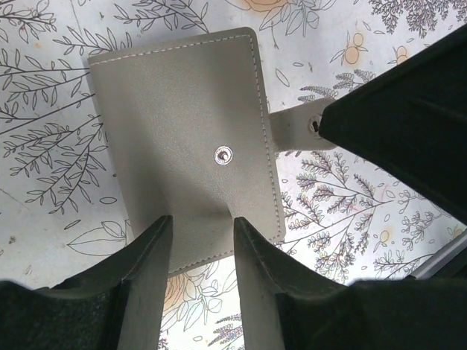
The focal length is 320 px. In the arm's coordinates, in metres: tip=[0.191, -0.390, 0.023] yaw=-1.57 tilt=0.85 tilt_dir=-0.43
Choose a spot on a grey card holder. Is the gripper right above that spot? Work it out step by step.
Grey card holder: pixel (183, 109)
Where the gripper would land: (200, 220)
Error right in the picture ≈ -0.009 m
Error up in the picture ≈ 0.051 m
Picture right, in the arm's axes = (cos(yaw), sin(yaw)) = (cos(-1.57), sin(-1.57)) = (0.001, -1.000)
Picture up, in the arm's axes = (-sin(yaw), cos(yaw)) = (1.000, 0.001)
Move = error right × picture right + error up × picture up = -0.009 × (0.001, -1.000) + 0.051 × (1.000, 0.001) = (0.051, 0.009) m
Goal = tip + move = (0.191, -0.390) + (0.051, 0.009) = (0.242, -0.381) m
Distance to move = √(0.051² + 0.009²) = 0.052 m
Lined up (within 0.02 m)? 0.052 ≥ 0.02, so no
